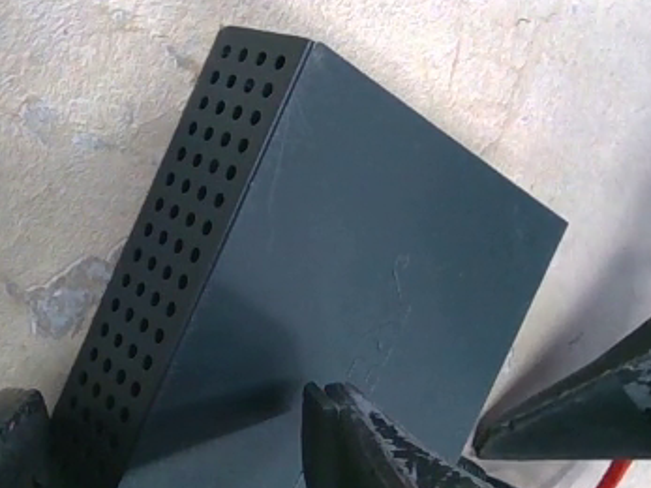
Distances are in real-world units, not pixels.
- distance the spot at pixel <443, 205> and the spot at pixel <51, 36>
- 8.5 centimetres
- Estimate the depth separation of the spot at pixel <413, 340> relative to the spot at pixel <353, 447>.
- 6.5 centimetres
- Can you tell how far the spot at pixel <419, 404> is from the camera?
- 18.2 centimetres
- The spot at pixel <51, 36> is how far from the camera?
- 12.5 centimetres
- From this vantage point, how far off is the spot at pixel <222, 329>?
- 13.7 centimetres
- Say how far the spot at pixel <413, 340> is from the spot at pixel <419, 404>.
- 1.7 centimetres
- Tell me if the spot at pixel <443, 205> is beyond 8 centimetres from the camera.
- yes
- How far does the spot at pixel <55, 137> lie from the point of view of this shot?
- 13.0 centimetres
